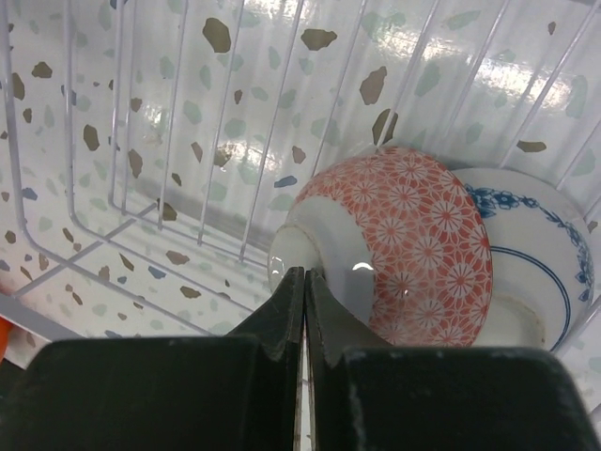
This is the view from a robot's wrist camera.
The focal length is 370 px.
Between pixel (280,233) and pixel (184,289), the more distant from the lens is pixel (184,289).
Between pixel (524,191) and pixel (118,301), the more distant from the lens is pixel (118,301).
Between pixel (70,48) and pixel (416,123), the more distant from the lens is pixel (70,48).
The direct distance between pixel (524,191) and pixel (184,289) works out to 248 mm.
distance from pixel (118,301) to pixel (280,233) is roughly 234 mm
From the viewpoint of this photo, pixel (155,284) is 307 mm away.
